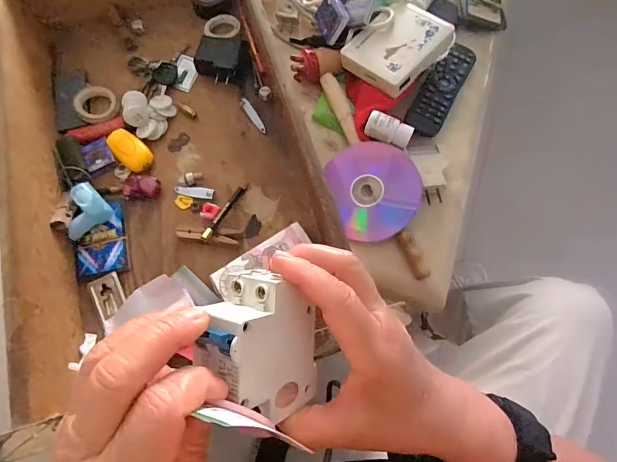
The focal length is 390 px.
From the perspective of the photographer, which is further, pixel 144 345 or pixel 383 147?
pixel 383 147

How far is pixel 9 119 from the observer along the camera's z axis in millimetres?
388

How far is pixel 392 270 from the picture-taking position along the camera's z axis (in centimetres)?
44.2

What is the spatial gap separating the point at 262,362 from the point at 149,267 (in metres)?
0.266

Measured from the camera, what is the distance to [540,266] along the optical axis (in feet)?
3.194

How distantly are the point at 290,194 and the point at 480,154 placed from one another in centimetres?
95.8

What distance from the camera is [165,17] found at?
0.530 m

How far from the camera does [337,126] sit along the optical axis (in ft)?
1.574

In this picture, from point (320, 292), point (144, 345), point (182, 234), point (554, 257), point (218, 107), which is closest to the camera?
point (144, 345)

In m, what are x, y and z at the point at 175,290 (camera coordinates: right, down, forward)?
(-0.132, 0.059, 0.386)

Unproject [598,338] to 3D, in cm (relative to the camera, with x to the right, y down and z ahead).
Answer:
(33.1, 12.2, 44.3)

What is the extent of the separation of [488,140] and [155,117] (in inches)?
41.19

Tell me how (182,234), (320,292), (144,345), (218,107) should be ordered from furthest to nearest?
(218,107)
(182,234)
(320,292)
(144,345)

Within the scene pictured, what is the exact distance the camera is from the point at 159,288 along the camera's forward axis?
383 mm

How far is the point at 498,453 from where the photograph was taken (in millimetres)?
220

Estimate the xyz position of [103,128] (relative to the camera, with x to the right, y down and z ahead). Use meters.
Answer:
(-0.247, -0.123, 0.466)

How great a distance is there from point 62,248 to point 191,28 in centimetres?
34.6

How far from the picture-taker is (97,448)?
0.490 ft

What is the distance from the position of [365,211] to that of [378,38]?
209 mm

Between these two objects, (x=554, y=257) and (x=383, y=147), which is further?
(x=554, y=257)

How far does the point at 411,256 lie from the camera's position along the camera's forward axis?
0.421 m

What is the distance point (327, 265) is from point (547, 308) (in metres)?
0.373

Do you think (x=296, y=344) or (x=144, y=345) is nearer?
(x=144, y=345)
